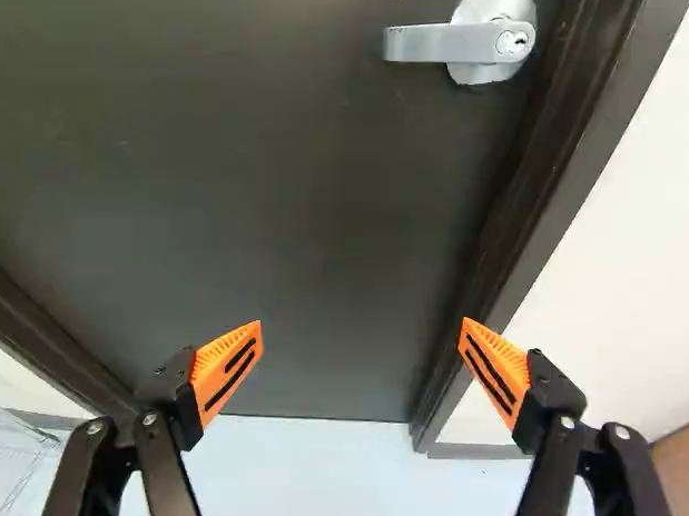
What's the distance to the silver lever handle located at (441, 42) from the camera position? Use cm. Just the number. 23.2
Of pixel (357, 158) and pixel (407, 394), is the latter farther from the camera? yes
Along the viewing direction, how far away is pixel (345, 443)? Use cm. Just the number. 84.0
